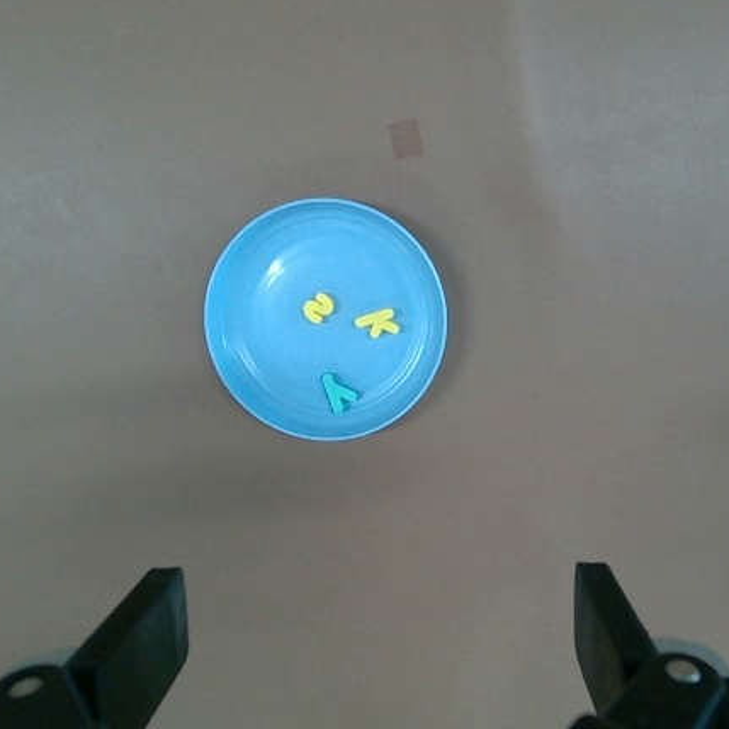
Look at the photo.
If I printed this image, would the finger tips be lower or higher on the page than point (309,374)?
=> Lower
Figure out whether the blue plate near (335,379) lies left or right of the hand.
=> Left
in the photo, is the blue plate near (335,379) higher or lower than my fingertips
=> Higher
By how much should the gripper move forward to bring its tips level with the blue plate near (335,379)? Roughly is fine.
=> 0.39 metres
